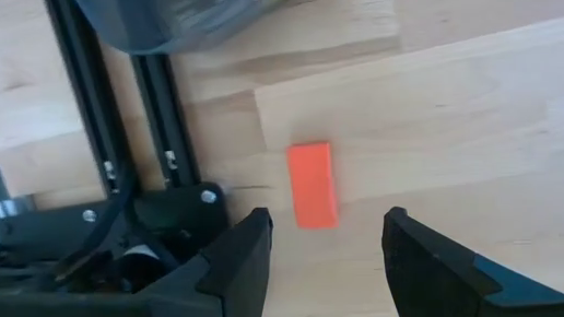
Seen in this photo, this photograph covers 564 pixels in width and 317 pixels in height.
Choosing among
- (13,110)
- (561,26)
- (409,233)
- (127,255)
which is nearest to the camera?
(409,233)

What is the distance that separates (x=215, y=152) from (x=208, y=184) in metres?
0.028

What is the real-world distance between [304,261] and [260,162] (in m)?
0.085

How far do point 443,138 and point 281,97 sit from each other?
11.6cm

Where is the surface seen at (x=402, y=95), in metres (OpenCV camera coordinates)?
(0.082, -0.043, 0.241)

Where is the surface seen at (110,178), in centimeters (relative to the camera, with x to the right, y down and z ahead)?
(-13.5, 1.6, 28.1)

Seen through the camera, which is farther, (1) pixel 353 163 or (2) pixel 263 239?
(1) pixel 353 163

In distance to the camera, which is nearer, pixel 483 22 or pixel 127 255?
pixel 483 22

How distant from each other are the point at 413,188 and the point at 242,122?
133 mm

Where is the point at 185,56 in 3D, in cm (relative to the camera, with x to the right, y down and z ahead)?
(-7.1, -7.5, 26.5)

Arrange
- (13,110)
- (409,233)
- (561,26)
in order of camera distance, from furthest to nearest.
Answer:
(13,110), (561,26), (409,233)

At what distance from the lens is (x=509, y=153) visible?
9.20 inches

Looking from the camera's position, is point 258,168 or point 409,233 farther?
point 258,168

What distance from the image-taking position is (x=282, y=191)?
268mm

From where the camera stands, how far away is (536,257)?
24.2 cm

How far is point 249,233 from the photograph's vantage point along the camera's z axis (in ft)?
0.290

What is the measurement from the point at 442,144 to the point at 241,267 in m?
0.206

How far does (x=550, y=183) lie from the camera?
0.761ft

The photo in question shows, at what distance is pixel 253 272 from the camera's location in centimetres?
9.0

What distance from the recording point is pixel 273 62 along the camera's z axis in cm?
25.4

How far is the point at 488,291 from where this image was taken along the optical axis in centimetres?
5.9

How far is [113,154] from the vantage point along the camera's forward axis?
0.909ft

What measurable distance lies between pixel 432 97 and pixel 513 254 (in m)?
0.126
